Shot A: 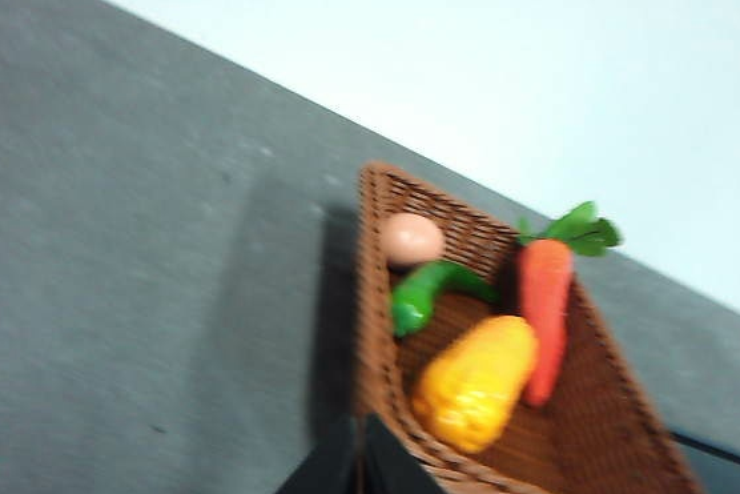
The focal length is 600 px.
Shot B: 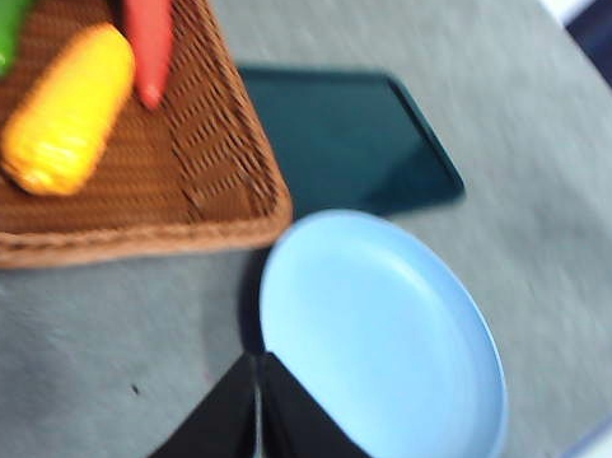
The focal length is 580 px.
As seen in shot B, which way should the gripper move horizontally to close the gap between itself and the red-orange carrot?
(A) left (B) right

(A)

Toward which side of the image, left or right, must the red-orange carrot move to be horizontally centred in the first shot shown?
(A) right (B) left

(B)

